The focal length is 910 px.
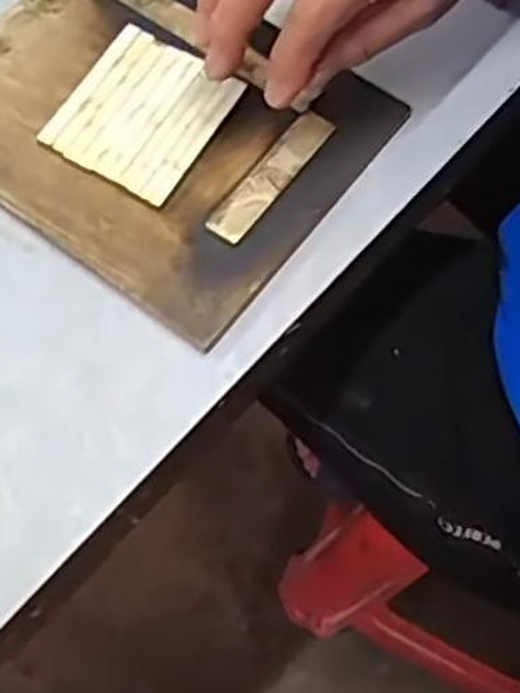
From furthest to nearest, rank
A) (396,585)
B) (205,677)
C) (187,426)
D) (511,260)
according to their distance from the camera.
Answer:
(205,677), (396,585), (511,260), (187,426)

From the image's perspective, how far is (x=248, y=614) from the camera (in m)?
1.016

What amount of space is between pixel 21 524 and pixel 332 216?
0.193 metres

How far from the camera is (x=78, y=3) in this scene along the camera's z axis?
0.465 metres

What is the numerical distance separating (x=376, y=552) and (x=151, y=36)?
1.495 ft

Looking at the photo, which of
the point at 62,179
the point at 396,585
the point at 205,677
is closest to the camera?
the point at 62,179

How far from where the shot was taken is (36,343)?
0.398 m

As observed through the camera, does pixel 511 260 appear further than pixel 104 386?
Yes

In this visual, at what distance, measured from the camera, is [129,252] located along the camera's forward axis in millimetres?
411

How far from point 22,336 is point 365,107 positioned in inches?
7.69

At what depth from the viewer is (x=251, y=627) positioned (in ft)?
3.320

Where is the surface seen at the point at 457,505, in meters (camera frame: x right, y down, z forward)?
(0.107, 0.087, 0.499)

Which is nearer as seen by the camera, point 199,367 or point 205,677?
point 199,367

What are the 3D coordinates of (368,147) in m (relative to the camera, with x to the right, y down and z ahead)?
(0.052, -0.096, 0.438)

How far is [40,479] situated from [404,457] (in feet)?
0.713

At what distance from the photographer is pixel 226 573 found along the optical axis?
1033mm

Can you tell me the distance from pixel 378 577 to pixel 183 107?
48.3cm

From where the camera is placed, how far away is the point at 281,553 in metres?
1.058

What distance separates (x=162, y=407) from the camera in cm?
38.6

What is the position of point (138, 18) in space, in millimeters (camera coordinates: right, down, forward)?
(-61, -166, 460)

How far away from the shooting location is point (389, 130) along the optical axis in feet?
1.449

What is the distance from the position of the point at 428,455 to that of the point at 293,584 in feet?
1.830

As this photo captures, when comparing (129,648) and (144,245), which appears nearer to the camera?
(144,245)
